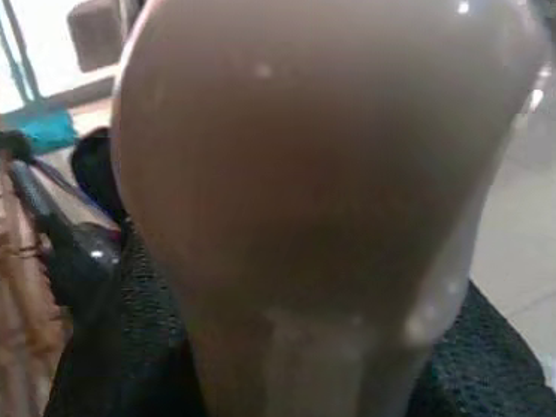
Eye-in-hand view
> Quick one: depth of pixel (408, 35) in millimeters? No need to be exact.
53 millimetres
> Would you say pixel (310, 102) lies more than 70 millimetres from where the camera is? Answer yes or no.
no
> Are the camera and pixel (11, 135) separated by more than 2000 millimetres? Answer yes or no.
no
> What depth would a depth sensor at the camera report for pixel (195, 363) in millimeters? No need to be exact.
64 millimetres
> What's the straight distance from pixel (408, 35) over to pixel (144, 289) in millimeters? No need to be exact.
39 millimetres
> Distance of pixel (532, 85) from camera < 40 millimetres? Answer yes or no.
no
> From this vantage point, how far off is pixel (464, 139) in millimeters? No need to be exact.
57 millimetres
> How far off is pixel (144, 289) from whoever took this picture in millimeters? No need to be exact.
69 millimetres
